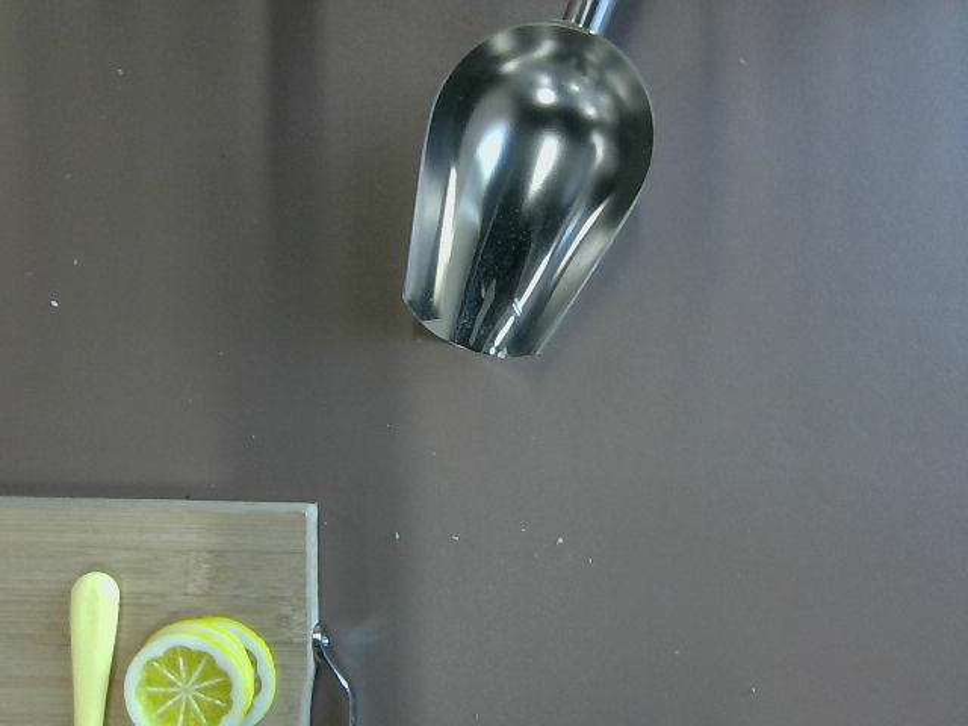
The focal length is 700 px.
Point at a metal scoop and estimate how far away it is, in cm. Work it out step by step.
Pixel: (539, 135)
Endpoints: (423, 148), (636, 197)
Span in pixels = √((636 − 423)² + (197 − 148)²) = 219 px
Actual span ≈ 9.5 cm
Distance = focal length × actual span / span in pixels = 700 × 9.5 / 219 = 30.4 cm
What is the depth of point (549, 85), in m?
0.31
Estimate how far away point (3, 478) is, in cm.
35.4
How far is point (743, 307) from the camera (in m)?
0.34
